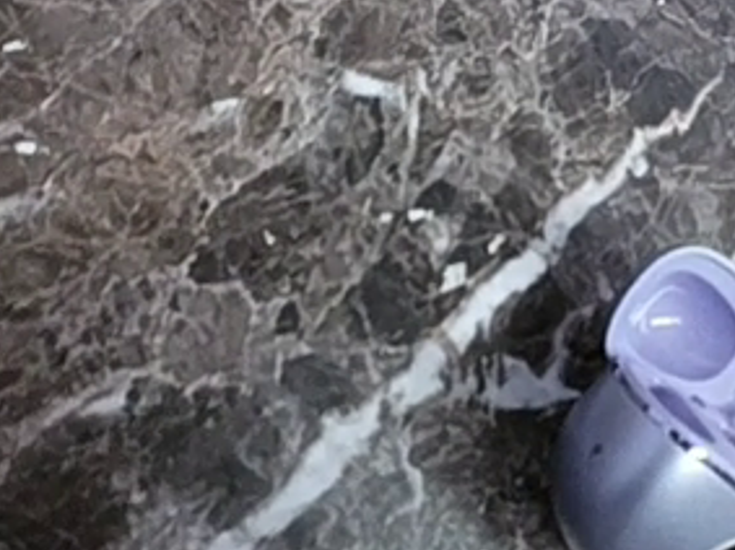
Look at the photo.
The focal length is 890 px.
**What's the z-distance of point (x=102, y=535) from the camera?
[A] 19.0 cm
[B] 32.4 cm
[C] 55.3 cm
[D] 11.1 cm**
D

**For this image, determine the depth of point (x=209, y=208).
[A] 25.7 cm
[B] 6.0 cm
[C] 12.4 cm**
C

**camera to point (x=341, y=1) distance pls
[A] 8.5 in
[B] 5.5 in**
B

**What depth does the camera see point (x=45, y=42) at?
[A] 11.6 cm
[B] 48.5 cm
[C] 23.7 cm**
A

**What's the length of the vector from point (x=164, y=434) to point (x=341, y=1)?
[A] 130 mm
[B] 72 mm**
B

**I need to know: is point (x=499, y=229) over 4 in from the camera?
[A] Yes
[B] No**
A

